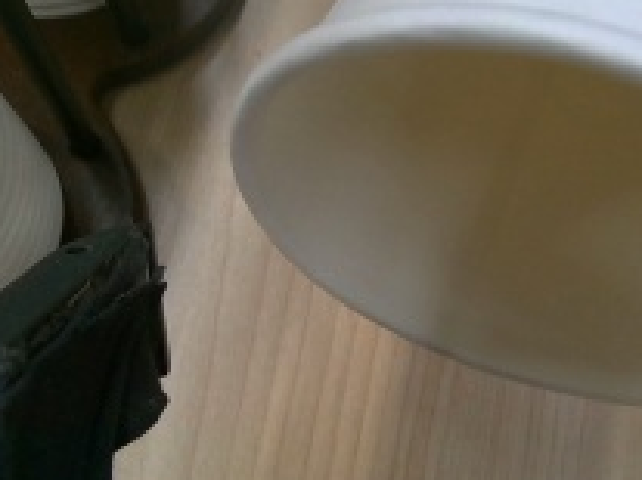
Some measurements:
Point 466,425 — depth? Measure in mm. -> 190
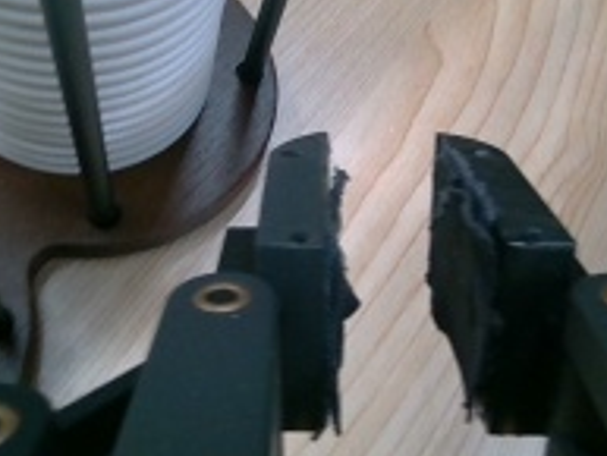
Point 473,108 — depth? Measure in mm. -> 241
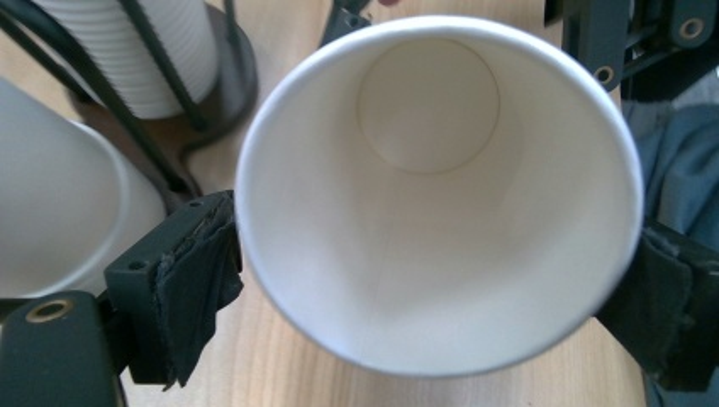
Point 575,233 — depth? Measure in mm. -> 76
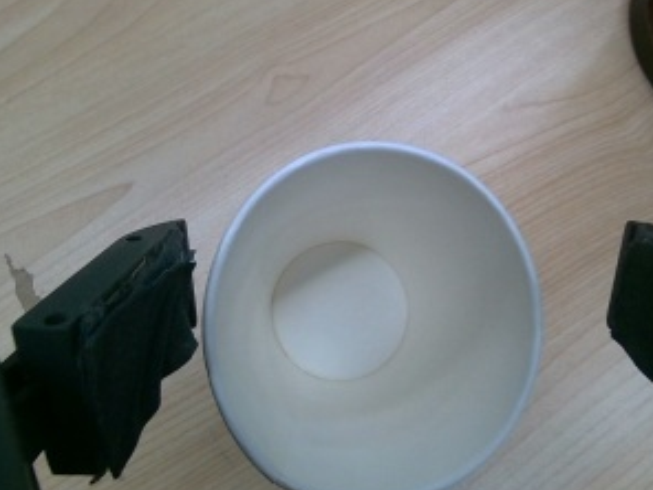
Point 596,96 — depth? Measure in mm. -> 210
